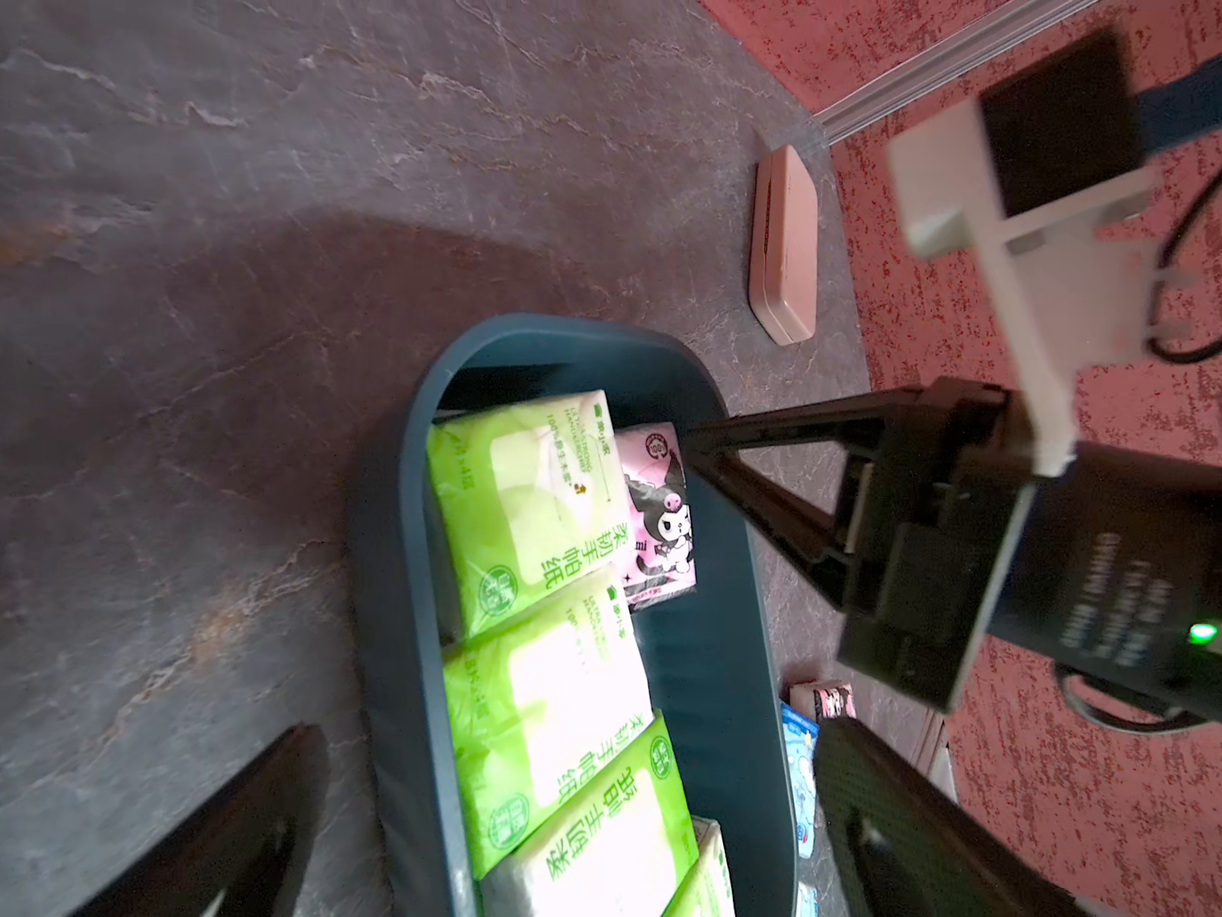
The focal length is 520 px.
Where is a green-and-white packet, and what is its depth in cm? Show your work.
Location: (544, 682)
Endpoints: (493, 629), (580, 787)
Size in pixels = sqrt((580 - 493)**2 + (787 - 629)**2) = 180 px
Physical size ~ 5.2 cm
Depth = focal length * physical size / size in pixels = 520 * 5.2 / 180 = 15.0 cm
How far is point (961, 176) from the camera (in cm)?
12.8
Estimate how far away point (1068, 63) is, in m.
0.116
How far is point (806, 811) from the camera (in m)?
0.318
